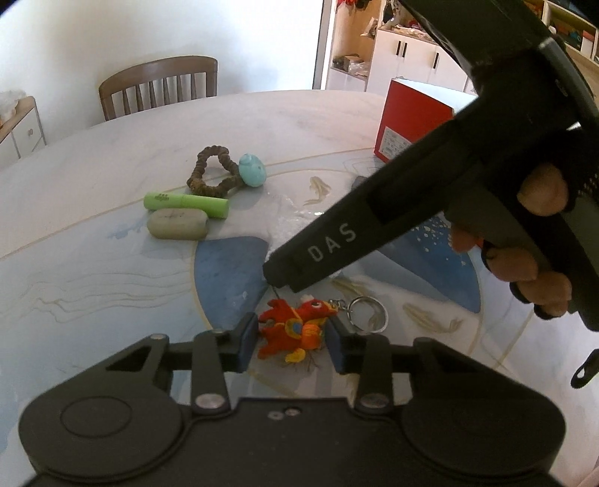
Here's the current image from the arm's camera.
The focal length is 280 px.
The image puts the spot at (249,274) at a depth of 0.196 meters.
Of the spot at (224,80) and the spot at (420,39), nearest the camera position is the spot at (224,80).
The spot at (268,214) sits 0.240 meters from the camera.
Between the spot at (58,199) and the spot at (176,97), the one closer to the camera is the spot at (58,199).
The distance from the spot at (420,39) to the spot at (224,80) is 1.714 meters.
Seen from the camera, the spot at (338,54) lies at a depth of 2.433 meters.
